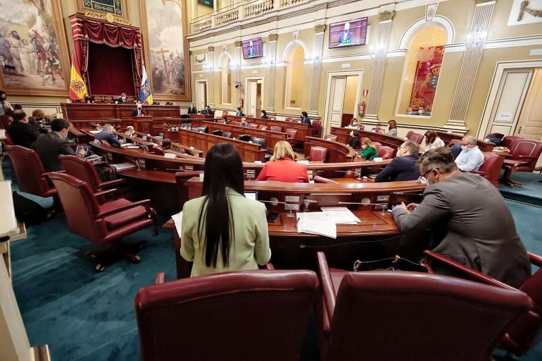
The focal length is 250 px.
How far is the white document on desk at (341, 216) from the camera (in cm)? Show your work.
Endpoints: (321, 207), (360, 222)
Actual span ≈ 35.1 cm
Apparent span = √((360 - 321)² + (222 - 207)²) = 42 px
Distance = focal length · actual span / apparent span = 250 · 35.1 / 42 = 208.9 cm
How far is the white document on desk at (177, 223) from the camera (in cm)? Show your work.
Endpoints: (180, 211), (179, 237)
Actual span ≈ 19.5 cm
Apparent span = √((180 - 179)² + (237 - 211)²) = 26 px
Distance = focal length · actual span / apparent span = 250 · 19.5 / 26 = 187.5 cm
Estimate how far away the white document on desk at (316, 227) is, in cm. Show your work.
Endpoints: (296, 220), (336, 226)
Actual span ≈ 30.7 cm
Apparent span = √((336 - 296)² + (226 - 220)²) = 40 px
Distance = focal length · actual span / apparent span = 250 · 30.7 / 40 = 191.9 cm
